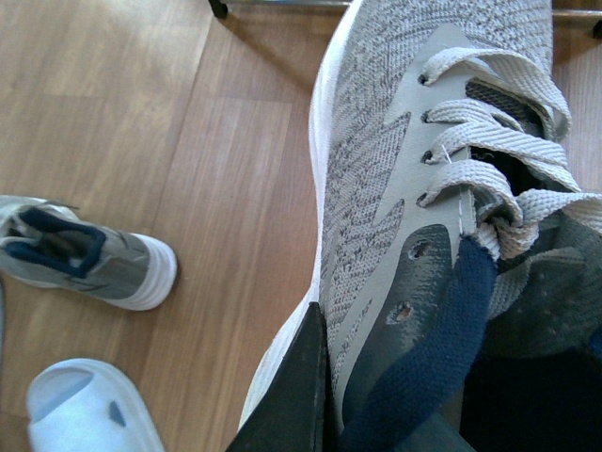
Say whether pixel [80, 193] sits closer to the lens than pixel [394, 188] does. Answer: No
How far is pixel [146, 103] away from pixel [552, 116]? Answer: Just about 596 mm.
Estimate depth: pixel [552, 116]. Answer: I'd say 100 mm.
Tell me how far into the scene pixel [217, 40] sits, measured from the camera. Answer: About 596 mm.
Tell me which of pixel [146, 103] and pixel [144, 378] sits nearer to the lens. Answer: Should be pixel [144, 378].
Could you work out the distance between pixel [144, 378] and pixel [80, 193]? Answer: Roughly 286 mm in a straight line.
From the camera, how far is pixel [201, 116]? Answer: Roughly 558 mm from the viewpoint.
